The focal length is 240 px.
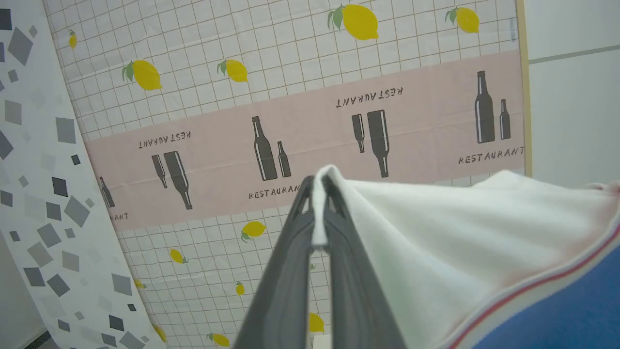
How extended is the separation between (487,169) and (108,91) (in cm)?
110.7

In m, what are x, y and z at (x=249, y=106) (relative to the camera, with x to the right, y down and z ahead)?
(-0.165, -0.165, 0.654)

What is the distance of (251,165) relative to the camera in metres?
0.686

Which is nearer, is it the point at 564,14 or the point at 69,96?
the point at 564,14

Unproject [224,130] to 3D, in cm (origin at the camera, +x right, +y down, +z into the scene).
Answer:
(-23.9, -10.2, 67.2)

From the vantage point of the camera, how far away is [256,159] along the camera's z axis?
0.682m

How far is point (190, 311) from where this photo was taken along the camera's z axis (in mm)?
815

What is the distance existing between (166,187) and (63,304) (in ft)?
2.458

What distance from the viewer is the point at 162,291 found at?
807 mm

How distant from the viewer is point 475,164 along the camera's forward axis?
0.639 meters

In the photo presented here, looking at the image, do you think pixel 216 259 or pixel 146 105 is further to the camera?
pixel 216 259

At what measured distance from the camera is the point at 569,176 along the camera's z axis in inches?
27.55

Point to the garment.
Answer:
(451, 242)

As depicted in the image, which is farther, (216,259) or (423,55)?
(216,259)

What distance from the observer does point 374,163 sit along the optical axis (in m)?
0.660

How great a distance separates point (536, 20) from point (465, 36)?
0.227 m

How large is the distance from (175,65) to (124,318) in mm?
943

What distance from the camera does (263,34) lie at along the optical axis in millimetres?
613
